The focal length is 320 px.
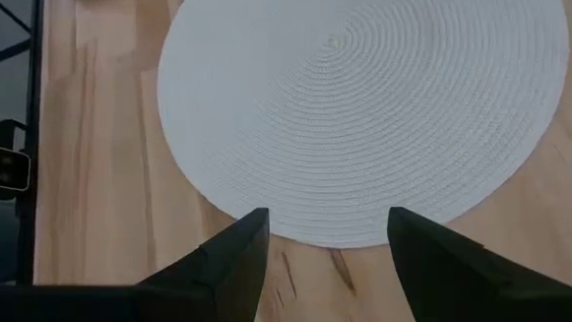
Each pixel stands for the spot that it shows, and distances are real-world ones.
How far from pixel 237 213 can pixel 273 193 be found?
0.118 ft

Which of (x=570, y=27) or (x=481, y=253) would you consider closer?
(x=481, y=253)

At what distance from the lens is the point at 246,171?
0.937 ft

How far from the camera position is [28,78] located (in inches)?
16.33

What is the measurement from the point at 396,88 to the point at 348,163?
7.6cm

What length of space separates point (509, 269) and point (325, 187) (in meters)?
0.20

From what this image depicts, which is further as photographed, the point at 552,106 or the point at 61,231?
the point at 61,231

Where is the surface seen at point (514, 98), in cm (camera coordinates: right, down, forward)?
(17.7, -4.8, 23.9)

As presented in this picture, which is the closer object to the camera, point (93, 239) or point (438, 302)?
point (438, 302)

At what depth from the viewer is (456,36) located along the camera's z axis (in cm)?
26.6

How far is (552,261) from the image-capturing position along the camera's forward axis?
205mm

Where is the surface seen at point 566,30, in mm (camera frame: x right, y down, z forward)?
(221, -103, 243)

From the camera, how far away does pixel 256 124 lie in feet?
0.97

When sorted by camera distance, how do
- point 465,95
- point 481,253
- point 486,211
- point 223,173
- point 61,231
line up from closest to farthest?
point 481,253 → point 486,211 → point 465,95 → point 223,173 → point 61,231

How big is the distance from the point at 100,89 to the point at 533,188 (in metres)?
0.43

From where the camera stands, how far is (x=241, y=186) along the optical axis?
0.929ft

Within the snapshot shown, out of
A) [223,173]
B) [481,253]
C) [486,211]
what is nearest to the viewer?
[481,253]

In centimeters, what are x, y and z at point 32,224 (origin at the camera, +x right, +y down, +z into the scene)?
(-26.6, 6.6, 34.1)

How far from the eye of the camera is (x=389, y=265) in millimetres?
234

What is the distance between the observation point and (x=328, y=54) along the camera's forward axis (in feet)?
0.95

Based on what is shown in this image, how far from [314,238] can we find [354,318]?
0.213 feet

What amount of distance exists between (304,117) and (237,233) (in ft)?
0.69

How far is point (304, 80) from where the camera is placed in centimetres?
29.1
